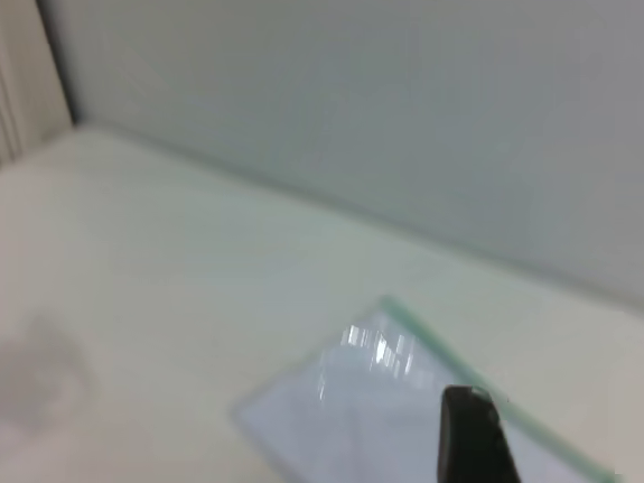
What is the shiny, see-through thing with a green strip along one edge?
Possibly a clear plastic bag or pouch
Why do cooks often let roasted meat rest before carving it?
Resting helps the meat hold on to its juices when it is cut.
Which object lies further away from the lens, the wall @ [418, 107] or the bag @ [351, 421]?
The wall
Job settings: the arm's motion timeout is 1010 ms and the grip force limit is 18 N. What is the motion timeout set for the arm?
The arm's motion timeout is 1010 ms.
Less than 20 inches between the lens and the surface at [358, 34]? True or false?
False
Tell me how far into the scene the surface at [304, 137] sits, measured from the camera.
35.9 inches
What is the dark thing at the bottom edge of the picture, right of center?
A black gripper finger
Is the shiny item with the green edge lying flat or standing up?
It is lying flat.
